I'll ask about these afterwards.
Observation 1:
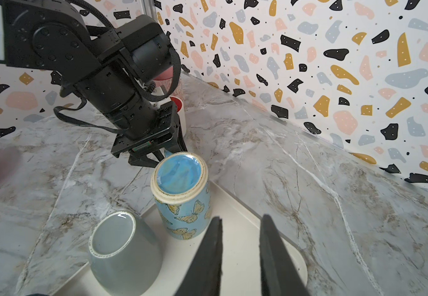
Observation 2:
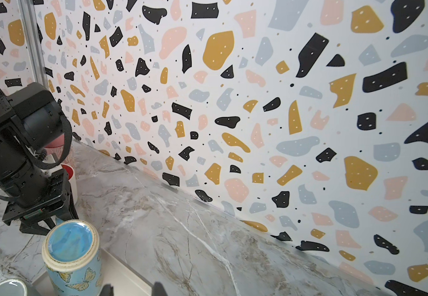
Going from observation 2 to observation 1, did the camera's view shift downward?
yes

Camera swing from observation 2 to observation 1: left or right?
left

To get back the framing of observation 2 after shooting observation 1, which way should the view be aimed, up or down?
up

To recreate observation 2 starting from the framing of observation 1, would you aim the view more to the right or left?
right

